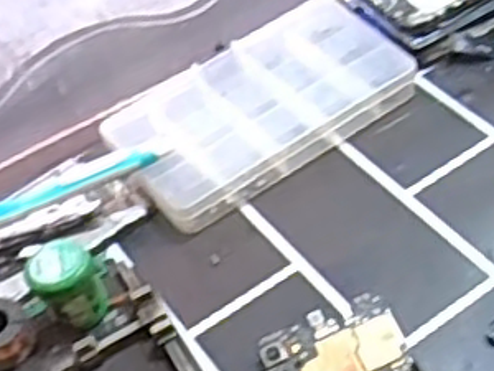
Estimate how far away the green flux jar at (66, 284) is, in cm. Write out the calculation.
Edges: (39, 248), (104, 318)
Actual size ≈ 4.6 cm
Size in pixels = √((104 - 39)² + (318 - 248)²) = 96 px
Focal length ≈ 930 px
Depth = focal length × actual size / size in pixels = 930 × 4.6 / 96 = 44.6 cm
